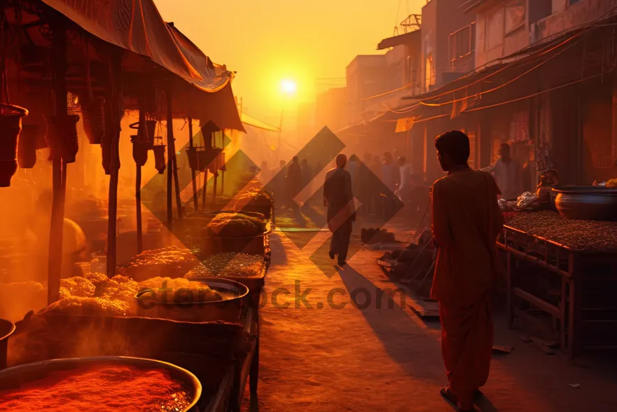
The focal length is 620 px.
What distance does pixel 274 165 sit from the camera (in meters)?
69.3

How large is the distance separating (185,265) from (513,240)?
3.85 metres

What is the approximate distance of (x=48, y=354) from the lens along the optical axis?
8.94 feet

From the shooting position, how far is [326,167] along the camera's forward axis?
37.5 m

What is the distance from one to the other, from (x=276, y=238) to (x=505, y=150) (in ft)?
18.5

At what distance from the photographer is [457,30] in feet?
89.2

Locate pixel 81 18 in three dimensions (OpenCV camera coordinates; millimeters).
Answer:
(-965, -797, 2581)

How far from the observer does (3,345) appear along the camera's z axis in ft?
7.33

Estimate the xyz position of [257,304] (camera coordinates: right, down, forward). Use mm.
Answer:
(-401, 768, 4814)

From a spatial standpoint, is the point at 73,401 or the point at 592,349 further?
the point at 592,349

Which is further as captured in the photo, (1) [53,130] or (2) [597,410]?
(2) [597,410]

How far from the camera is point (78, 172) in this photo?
1766cm

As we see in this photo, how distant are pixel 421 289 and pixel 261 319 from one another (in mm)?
2433

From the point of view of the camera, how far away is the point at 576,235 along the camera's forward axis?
5.81m

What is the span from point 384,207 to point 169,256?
15336 mm

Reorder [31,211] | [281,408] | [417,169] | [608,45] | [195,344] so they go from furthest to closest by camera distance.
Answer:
[417,169]
[608,45]
[31,211]
[281,408]
[195,344]

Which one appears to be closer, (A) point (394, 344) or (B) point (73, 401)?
(B) point (73, 401)

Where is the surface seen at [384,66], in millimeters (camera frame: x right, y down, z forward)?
(5991, -10984, 49493)

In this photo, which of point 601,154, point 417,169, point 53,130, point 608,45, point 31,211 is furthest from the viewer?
point 417,169

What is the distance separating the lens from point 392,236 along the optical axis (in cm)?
1415

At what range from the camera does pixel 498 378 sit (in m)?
5.35

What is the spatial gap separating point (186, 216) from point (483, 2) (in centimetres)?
1603

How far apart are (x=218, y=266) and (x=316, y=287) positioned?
4201 millimetres
